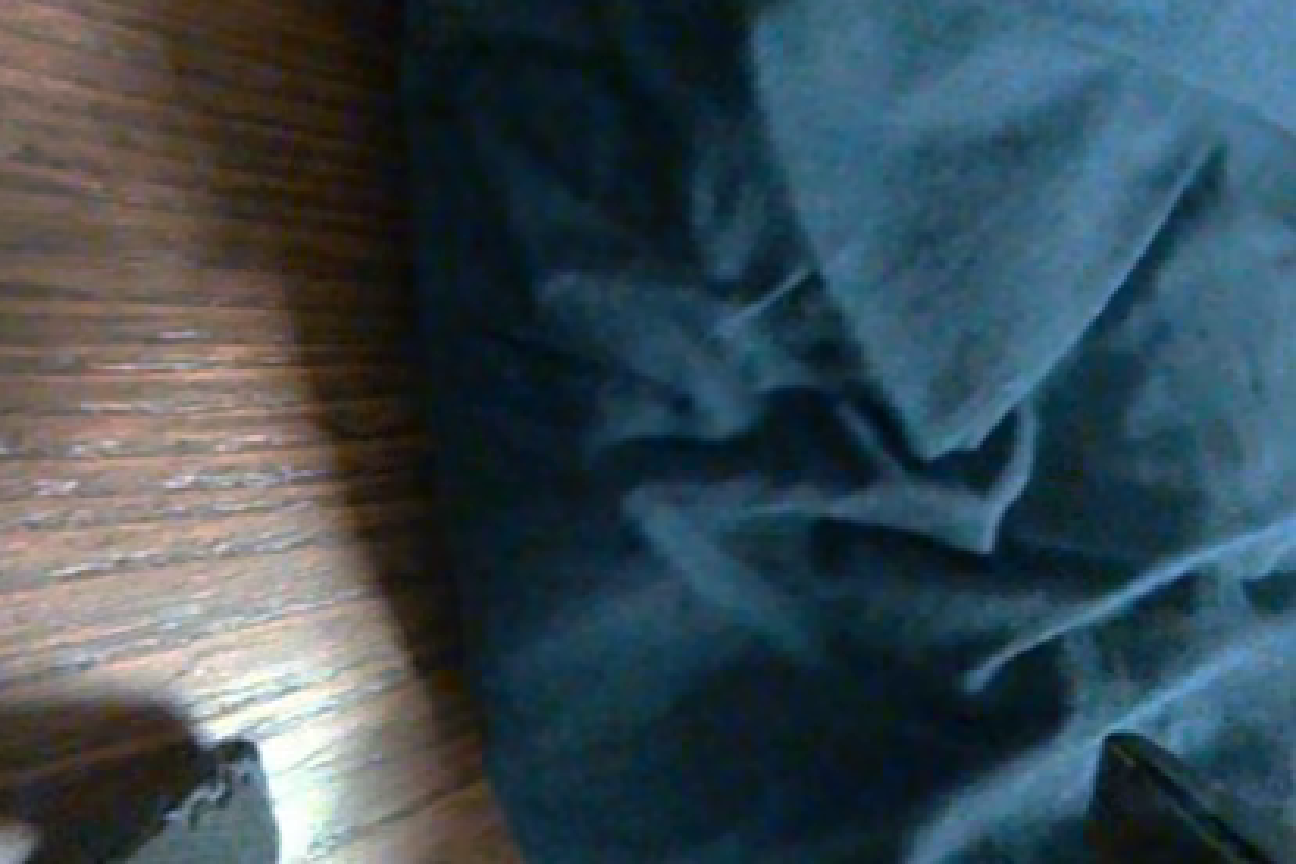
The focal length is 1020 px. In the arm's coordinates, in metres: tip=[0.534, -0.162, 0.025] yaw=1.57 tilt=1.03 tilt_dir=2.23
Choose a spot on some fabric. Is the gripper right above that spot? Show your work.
Fabric: at (915, 154)
Where the gripper would land: (406, 737)
Error right in the image ≈ 0.018 m
Error up in the image ≈ 0.064 m
Image right, in the arm's axes = (cos(yaw), sin(yaw)) = (cos(1.57), sin(1.57)) = (0.001, 1.000)
Image up, in the arm's axes = (-sin(yaw), cos(yaw)) = (-1.000, 0.001)
Move = error right * image right + error up * image up = 0.018 * (0.001, 1.000) + 0.064 * (-1.000, 0.001) = (-0.064, 0.018) m
New position = tip + move = (0.534, -0.162) + (-0.064, 0.018) = (0.470, -0.144) m
Length of the move = sqrt((-0.064)^2 + 0.018^2) = 0.066 m
Lined up (within 0.02 m)? 0.066 >= 0.02, so no
